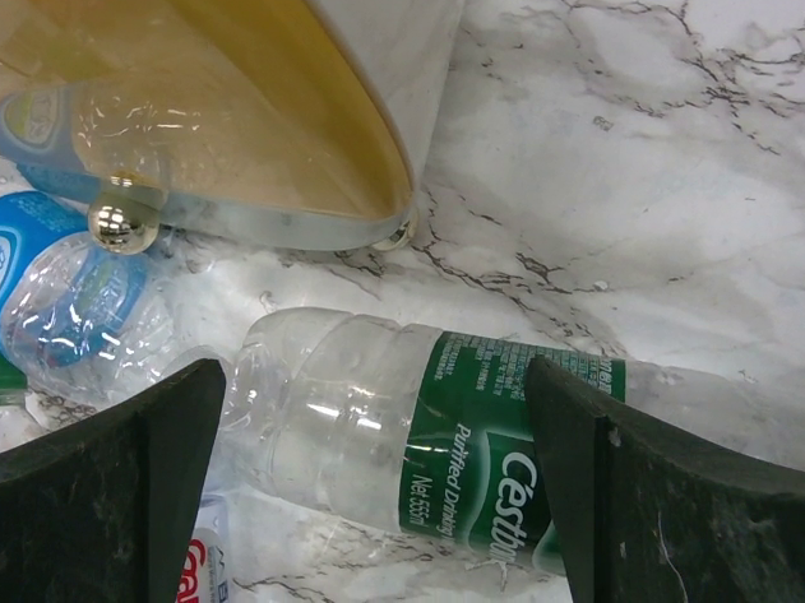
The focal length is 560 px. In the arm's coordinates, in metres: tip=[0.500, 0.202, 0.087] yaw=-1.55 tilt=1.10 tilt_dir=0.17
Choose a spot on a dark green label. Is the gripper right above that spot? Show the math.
Dark green label: pixel (472, 487)
Spot straight below the gripper: (383, 372)
Offset right in the picture ≈ 0.025 m
Offset up in the picture ≈ -0.031 m
Picture right, in the arm's axes = (cos(yaw), sin(yaw)) = (cos(-1.55), sin(-1.55)) = (0.021, -1.000)
Picture up, in the arm's axes = (-sin(yaw), cos(yaw)) = (1.000, 0.021)
Move = offset right × picture right + offset up × picture up = 0.025 × (0.021, -1.000) + (-0.031) × (1.000, 0.021) = (-0.030, -0.026) m
New position = tip + move = (0.500, 0.202) + (-0.030, -0.026) = (0.470, 0.176) m
Distance to move = √((-0.030)² + (-0.026)²) = 0.040 m
Lined up (within 0.02 m)? 0.040 ≥ 0.02, so no
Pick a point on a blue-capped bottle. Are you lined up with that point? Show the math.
Blue-capped bottle: pixel (63, 302)
Spot straight below the gripper: (383, 372)
Offset right in the picture ≈ -0.124 m
Offset up in the picture ≈ 0.029 m
Picture right, in the arm's axes = (cos(yaw), sin(yaw)) = (cos(-1.55), sin(-1.55)) = (0.021, -1.000)
Picture up, in the arm's axes = (-sin(yaw), cos(yaw)) = (1.000, 0.021)
Move = offset right × picture right + offset up × picture up = -0.124 × (0.021, -1.000) + 0.029 × (1.000, 0.021) = (0.026, 0.125) m
New position = tip + move = (0.500, 0.202) + (0.026, 0.125) = (0.526, 0.327) m
Distance to move = √(0.026² + 0.125²) = 0.128 m
Lined up (within 0.02 m)? 0.128 ≥ 0.02, so no
